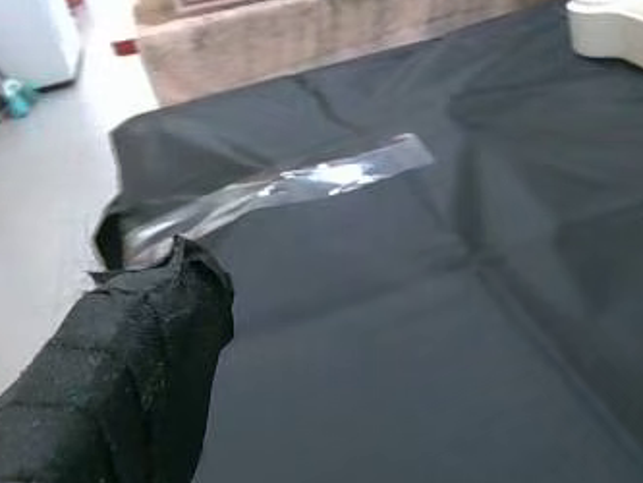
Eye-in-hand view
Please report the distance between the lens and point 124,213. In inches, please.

17.5

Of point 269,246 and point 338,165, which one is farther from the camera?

point 338,165

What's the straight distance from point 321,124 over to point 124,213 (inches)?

5.1

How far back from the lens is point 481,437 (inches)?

9.4

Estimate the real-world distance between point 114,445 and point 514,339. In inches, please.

8.5

